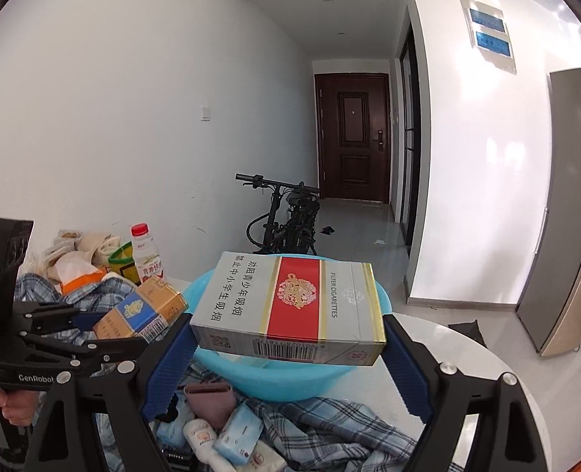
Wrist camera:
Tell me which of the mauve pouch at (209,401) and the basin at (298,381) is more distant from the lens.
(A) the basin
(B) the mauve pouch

B

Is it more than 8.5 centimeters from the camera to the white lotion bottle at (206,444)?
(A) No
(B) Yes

B

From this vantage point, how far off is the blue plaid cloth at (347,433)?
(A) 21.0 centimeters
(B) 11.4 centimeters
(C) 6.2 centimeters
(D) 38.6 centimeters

A

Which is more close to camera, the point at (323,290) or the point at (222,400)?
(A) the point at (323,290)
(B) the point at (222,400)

A

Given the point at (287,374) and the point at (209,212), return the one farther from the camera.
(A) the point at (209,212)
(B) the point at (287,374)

A

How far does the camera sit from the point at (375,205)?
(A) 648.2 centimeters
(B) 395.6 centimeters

B

